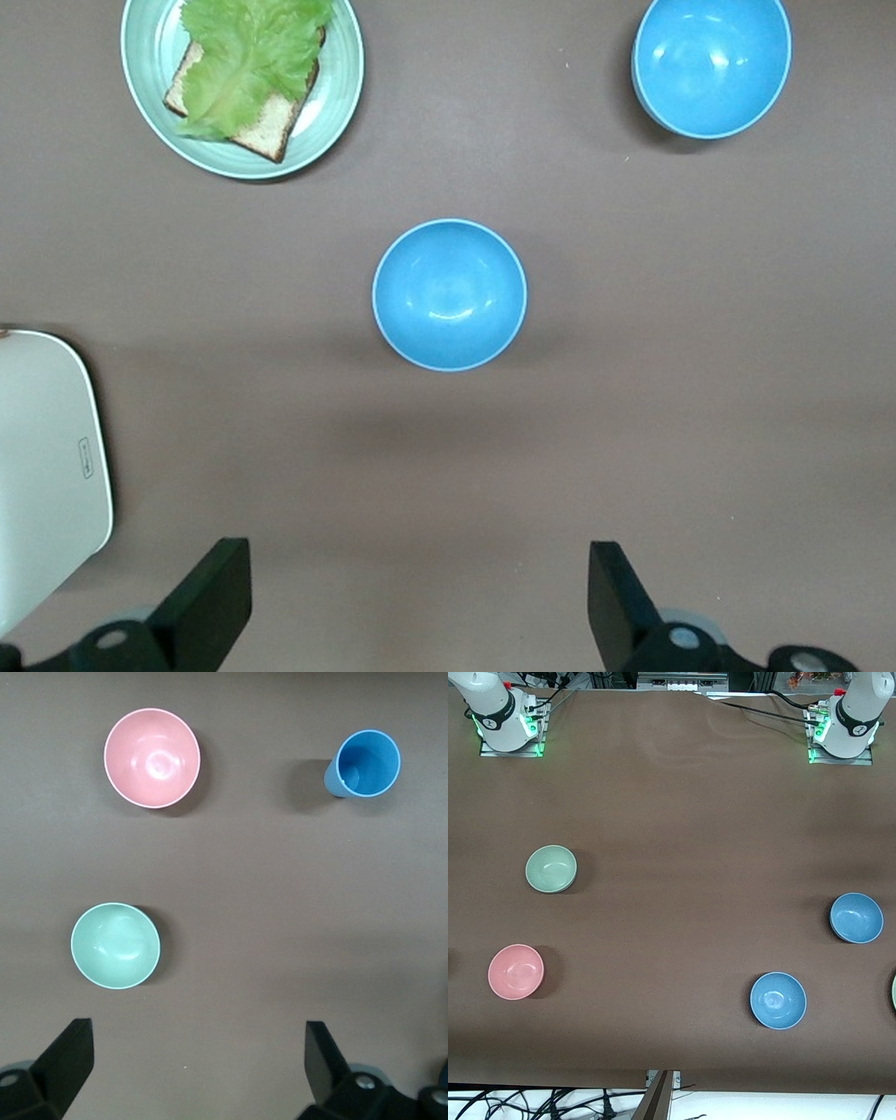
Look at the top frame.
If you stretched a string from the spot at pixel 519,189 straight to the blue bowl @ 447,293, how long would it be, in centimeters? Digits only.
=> 11.8
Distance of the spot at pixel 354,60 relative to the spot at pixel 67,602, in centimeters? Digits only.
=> 61.7
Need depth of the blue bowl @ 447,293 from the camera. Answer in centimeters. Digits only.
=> 54.2
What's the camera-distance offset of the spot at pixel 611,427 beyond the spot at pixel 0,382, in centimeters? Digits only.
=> 14.0
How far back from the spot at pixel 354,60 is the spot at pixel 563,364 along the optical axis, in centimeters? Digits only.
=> 7.5
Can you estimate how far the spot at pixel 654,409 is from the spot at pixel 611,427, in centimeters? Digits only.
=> 4.8
